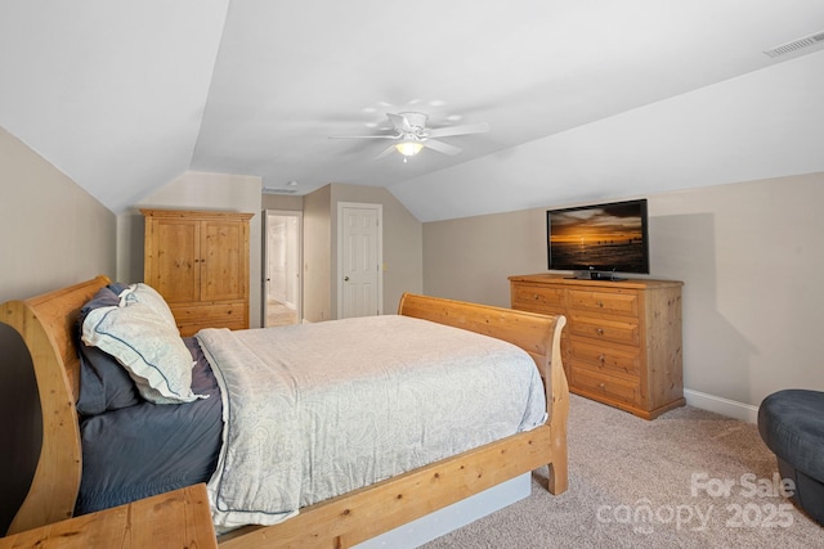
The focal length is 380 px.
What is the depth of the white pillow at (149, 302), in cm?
206.8
